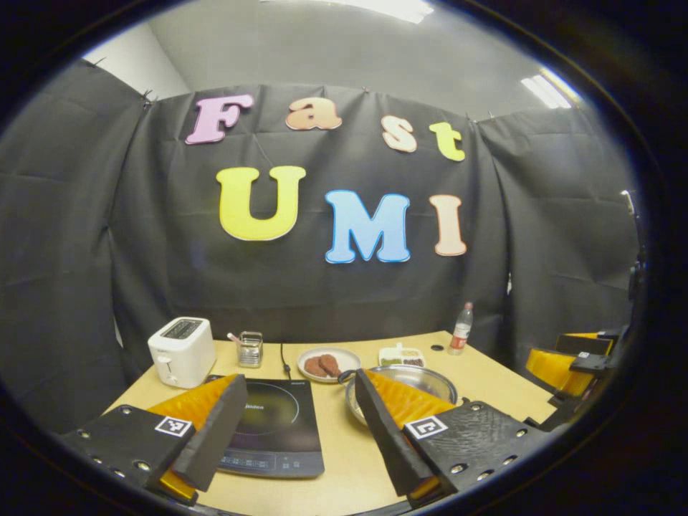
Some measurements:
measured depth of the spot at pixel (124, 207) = 57.3 cm
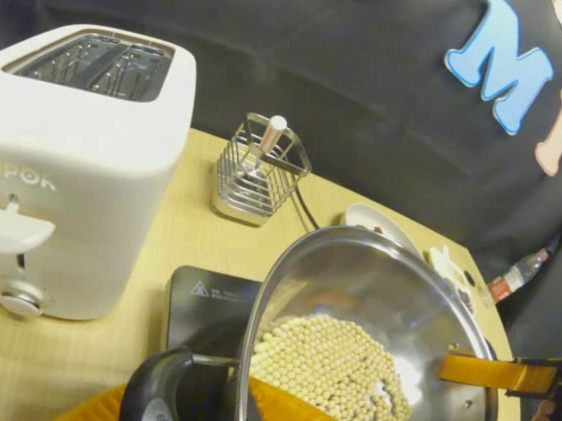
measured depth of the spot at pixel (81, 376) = 15.6 cm
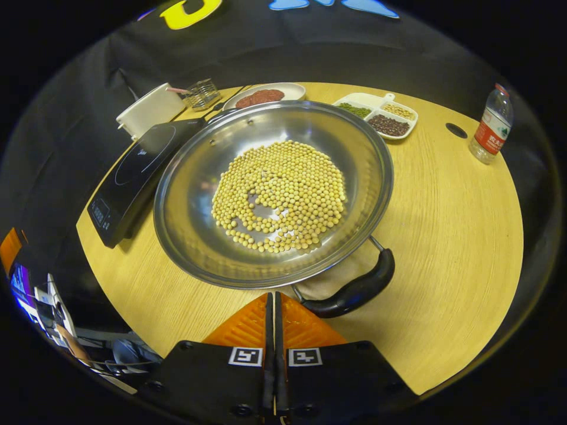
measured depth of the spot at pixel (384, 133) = 25.6 cm
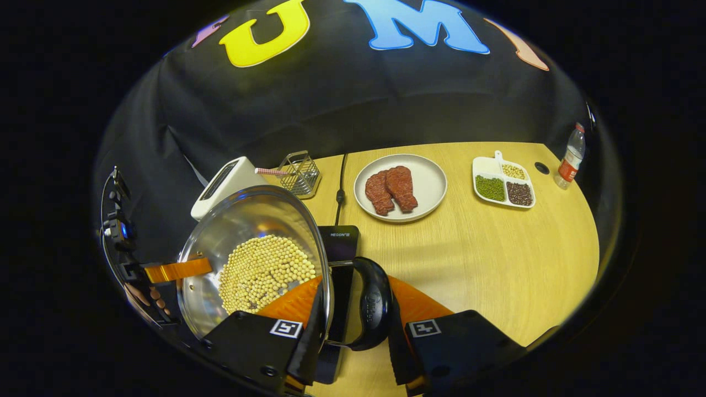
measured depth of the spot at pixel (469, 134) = 42.0 cm
